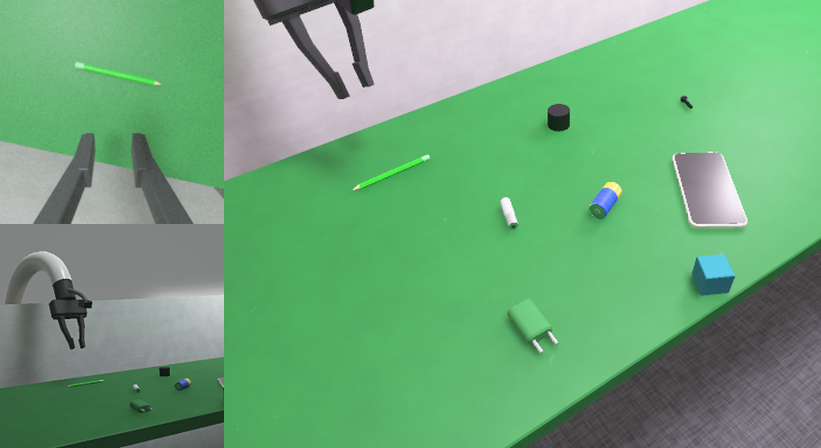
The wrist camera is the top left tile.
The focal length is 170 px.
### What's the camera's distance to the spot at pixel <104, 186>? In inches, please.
About 19.8 inches.

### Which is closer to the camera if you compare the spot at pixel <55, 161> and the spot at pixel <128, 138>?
The spot at pixel <128, 138>.

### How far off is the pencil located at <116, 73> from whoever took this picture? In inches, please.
About 9.4 inches.

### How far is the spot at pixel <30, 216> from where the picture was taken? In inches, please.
About 14.1 inches.

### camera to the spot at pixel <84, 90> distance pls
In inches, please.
About 9.9 inches.

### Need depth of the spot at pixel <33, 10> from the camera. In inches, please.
About 8.8 inches.

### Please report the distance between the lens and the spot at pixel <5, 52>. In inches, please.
About 9.3 inches.

